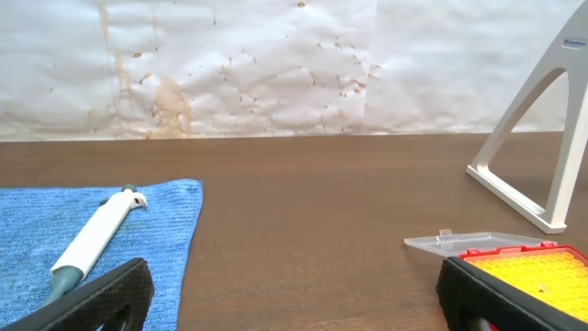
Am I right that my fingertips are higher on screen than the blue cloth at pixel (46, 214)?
no
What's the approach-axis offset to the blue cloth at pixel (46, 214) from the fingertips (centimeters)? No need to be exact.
around 22 cm
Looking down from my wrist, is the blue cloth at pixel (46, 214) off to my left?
yes
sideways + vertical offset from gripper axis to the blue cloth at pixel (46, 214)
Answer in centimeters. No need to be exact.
32 cm to the left, 15 cm down
